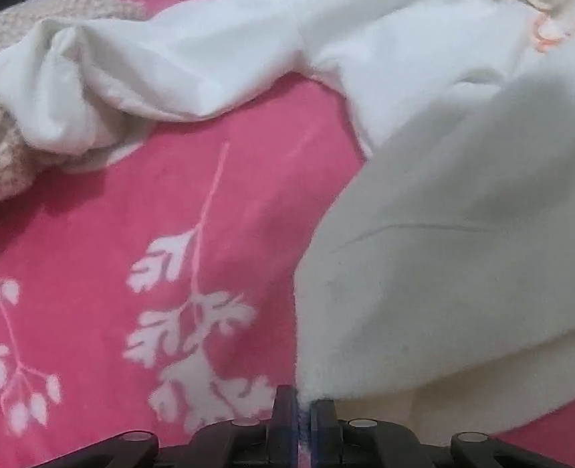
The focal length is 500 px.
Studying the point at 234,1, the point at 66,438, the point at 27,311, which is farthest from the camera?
the point at 234,1

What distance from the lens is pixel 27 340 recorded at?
28.1 cm

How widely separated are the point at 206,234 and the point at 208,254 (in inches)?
0.59

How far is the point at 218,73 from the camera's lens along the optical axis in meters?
0.37

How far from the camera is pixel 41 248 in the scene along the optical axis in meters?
0.33

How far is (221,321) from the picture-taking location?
266 mm

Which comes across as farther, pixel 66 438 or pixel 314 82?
pixel 314 82

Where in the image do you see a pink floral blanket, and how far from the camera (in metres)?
(182,191), 0.331 metres

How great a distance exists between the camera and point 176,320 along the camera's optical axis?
0.27 metres

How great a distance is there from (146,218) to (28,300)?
0.321ft

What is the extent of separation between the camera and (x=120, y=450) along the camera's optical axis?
80mm

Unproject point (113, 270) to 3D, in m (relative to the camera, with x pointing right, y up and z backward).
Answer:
(-0.110, -0.022, -0.301)

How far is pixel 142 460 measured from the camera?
0.08 metres

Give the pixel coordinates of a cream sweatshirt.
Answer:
(537, 144)

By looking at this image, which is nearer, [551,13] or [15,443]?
[15,443]

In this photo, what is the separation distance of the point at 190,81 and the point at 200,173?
0.08m

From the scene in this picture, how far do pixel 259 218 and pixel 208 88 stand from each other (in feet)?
0.42

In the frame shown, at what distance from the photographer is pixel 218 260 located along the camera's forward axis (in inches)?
11.46

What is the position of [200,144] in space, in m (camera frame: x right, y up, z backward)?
(-0.063, 0.065, -0.356)
